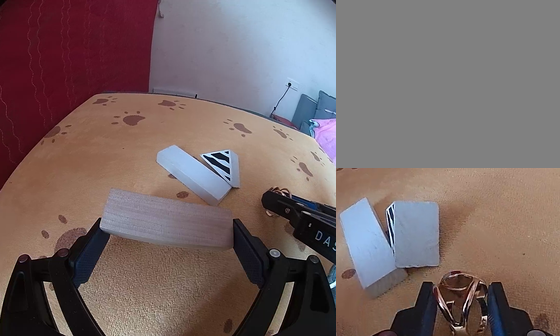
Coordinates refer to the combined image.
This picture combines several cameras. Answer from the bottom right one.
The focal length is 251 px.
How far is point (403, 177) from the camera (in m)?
0.24
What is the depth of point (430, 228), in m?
0.15
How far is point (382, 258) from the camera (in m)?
0.16
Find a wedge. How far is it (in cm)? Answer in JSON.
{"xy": [416, 233], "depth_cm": 15.1}
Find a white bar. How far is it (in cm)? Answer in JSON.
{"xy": [369, 247], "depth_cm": 16.6}
